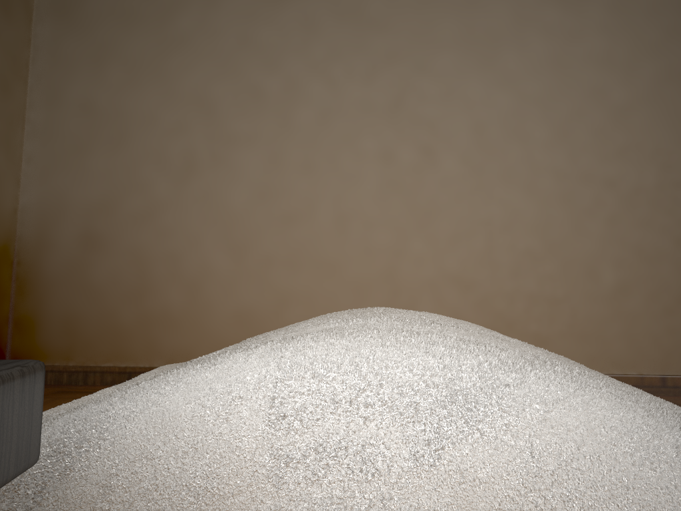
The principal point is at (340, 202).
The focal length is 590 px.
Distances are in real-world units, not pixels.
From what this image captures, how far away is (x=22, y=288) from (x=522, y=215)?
8.96 feet

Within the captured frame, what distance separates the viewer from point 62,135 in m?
3.33

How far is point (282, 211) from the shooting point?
3.16 meters

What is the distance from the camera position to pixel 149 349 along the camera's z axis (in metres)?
3.12

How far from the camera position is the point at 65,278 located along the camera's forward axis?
3217mm

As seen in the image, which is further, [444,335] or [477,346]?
[444,335]

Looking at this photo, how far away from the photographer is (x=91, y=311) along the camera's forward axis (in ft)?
10.4

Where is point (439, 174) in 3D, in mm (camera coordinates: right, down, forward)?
(524, -148, 3117)

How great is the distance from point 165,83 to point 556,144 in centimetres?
217

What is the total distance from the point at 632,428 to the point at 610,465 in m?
0.03

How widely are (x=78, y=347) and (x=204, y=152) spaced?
49.1 inches

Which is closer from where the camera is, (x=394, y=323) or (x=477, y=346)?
(x=477, y=346)

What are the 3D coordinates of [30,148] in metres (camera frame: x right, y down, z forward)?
(-1.76, -0.31, 3.33)

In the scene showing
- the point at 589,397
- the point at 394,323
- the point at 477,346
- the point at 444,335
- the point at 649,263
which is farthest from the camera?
the point at 649,263

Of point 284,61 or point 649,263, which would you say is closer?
point 649,263

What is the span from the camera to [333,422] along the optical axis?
1.16ft

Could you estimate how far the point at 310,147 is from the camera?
320 centimetres

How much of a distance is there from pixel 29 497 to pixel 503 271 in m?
2.85

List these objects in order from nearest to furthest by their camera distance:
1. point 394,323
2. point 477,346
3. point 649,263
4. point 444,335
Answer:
point 477,346 → point 444,335 → point 394,323 → point 649,263

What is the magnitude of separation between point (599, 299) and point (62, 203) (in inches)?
115

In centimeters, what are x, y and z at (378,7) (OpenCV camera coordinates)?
(21, -108, 327)

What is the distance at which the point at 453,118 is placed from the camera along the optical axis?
315 cm

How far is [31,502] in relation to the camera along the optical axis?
1.20 ft
